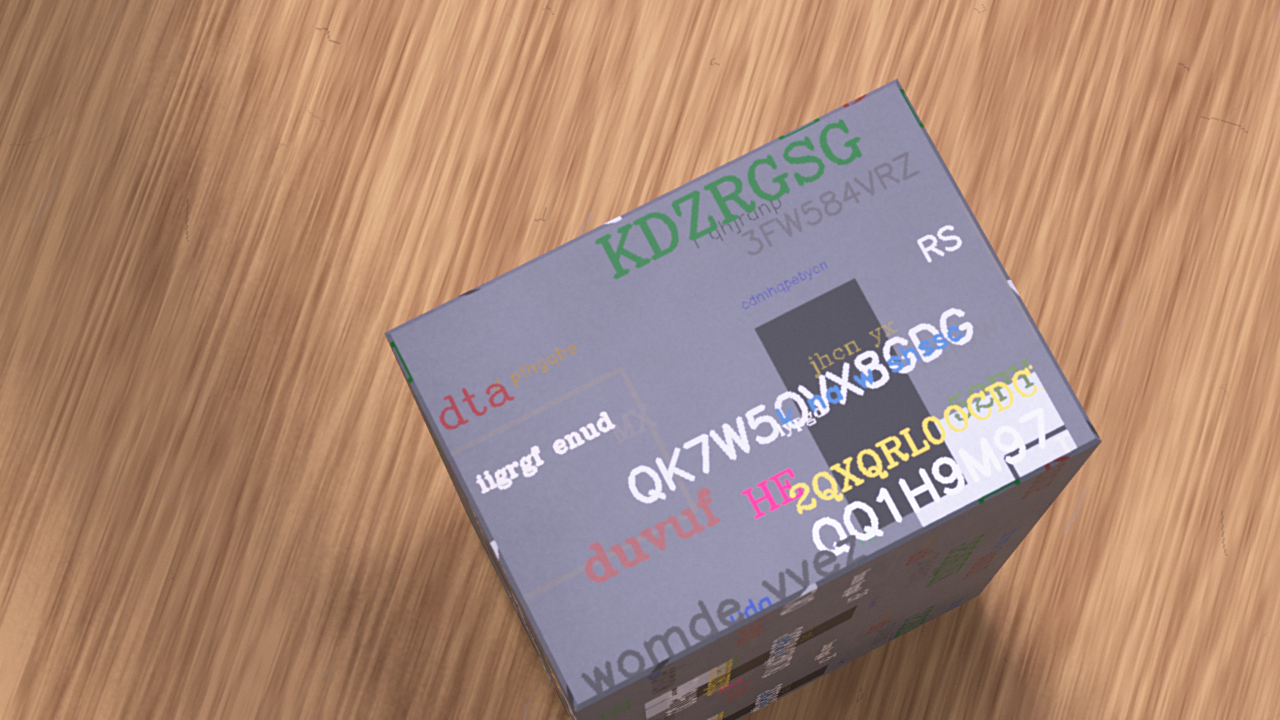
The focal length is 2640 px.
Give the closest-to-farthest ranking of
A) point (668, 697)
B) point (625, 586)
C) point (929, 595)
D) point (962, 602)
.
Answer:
point (625, 586) → point (668, 697) → point (929, 595) → point (962, 602)

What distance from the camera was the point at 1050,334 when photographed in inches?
23.00

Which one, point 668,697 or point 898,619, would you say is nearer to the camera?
point 668,697

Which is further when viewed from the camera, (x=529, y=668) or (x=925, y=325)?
(x=529, y=668)

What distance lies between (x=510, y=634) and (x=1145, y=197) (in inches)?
6.75

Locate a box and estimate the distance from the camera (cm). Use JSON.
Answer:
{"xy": [750, 422], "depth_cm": 40.6}

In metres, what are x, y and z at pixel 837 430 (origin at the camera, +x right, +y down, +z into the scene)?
(0.030, 0.011, 0.406)

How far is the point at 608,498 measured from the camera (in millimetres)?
404

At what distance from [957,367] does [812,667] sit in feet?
0.458

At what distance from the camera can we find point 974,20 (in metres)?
0.601

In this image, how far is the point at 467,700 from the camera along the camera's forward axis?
568 mm

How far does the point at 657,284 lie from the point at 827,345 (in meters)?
0.028

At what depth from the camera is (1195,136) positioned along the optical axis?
1.949ft

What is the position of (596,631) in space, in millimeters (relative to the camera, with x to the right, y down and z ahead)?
(-7, 41, 399)

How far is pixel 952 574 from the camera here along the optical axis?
0.492 metres

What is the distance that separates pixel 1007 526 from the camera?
1.503ft

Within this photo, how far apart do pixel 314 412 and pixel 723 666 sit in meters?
0.169

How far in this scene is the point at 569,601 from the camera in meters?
0.400
